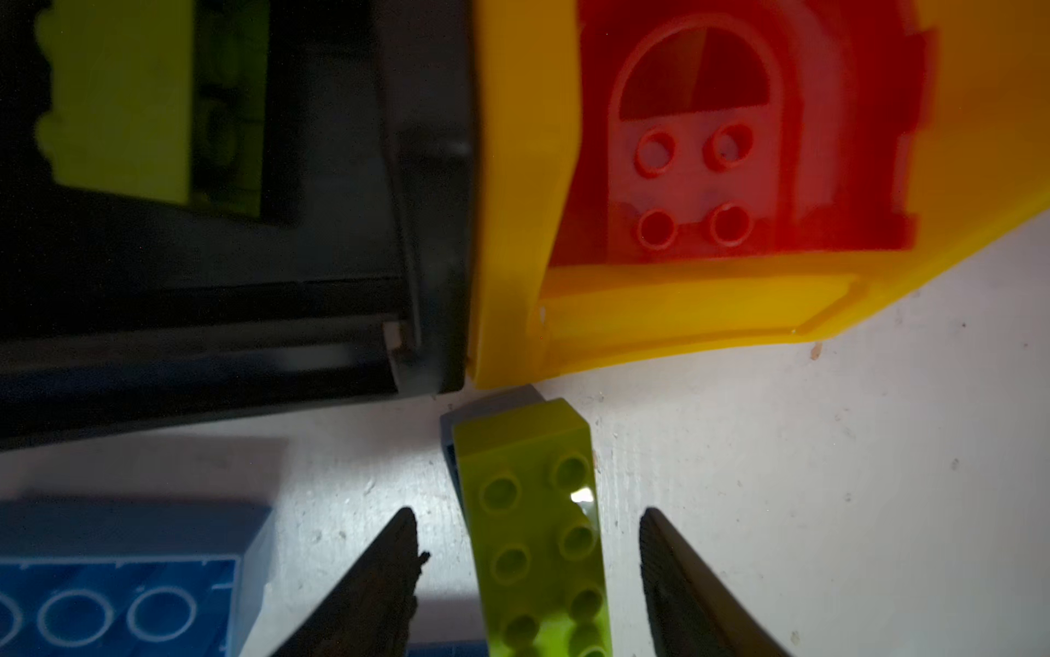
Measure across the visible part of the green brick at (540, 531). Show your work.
Actual size ≈ 3.0 cm
Edge pixels: (470, 539), (599, 526)
Apparent size = √((599 − 470)² + (539 − 526)²) = 130 px
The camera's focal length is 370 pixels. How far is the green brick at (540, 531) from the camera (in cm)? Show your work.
Depth = focal length × actual size ÷ apparent size = 370 × 3.0 ÷ 130 = 8.5 cm
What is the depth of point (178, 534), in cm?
9.2
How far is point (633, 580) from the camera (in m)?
0.152
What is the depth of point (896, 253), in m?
0.090
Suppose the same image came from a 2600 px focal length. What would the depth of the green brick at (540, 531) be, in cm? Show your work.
Depth = focal length × actual size ÷ apparent size = 2600 × 3.0 ÷ 130 = 60.0 cm
